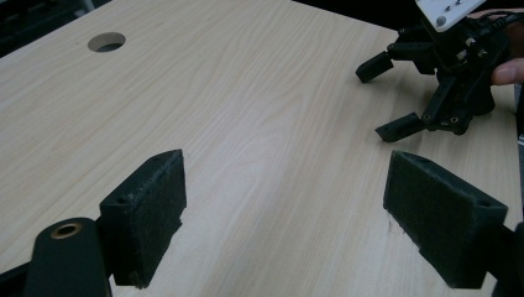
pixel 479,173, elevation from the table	0 mm.
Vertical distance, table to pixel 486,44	100 mm.
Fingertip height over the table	128 mm.
